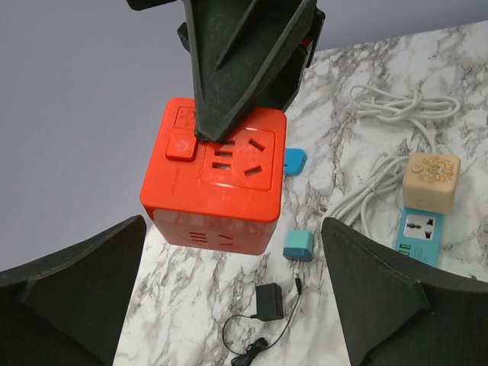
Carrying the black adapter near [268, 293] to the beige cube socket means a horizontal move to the right in the frame.
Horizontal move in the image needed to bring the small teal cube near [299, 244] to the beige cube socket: right.
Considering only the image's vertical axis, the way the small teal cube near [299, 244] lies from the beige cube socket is down.
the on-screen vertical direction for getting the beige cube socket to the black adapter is down
